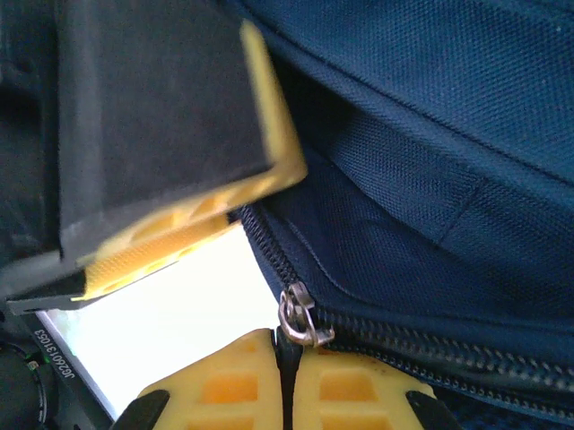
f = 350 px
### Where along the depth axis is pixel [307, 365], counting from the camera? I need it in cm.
7.2 centimetres.

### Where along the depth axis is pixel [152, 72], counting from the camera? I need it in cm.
6.0 centimetres.

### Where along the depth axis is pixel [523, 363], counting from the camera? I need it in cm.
6.5 centimetres.

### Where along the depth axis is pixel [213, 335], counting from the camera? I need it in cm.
19.1 centimetres.

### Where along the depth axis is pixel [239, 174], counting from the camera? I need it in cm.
6.2 centimetres.

